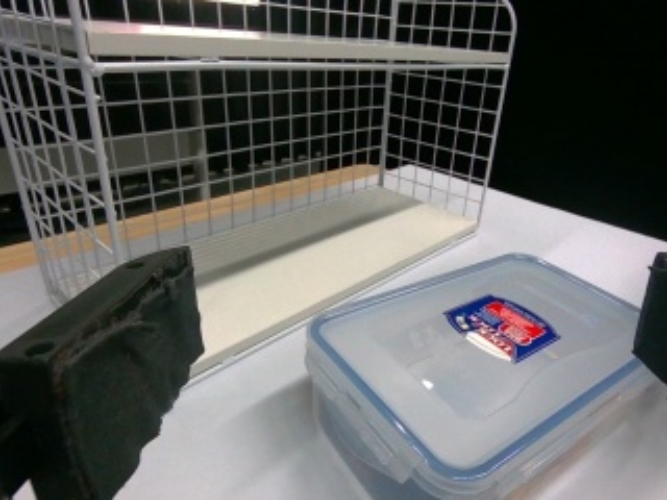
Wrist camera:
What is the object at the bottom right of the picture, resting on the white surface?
It is a clear plastic food container with a lid.
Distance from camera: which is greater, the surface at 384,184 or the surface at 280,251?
The surface at 384,184 is farther.
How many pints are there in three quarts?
Six pints
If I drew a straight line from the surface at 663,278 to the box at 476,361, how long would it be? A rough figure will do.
0.15 m or so.
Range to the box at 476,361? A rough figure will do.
The box at 476,361 sits about 0.22 m away.
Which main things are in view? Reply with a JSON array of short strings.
["white wire rack with shelves", "clear plastic container", "black gripper fingers", "white tabletop"]
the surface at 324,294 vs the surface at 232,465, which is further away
The surface at 324,294, I'd say.
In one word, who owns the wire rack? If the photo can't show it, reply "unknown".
Unknown
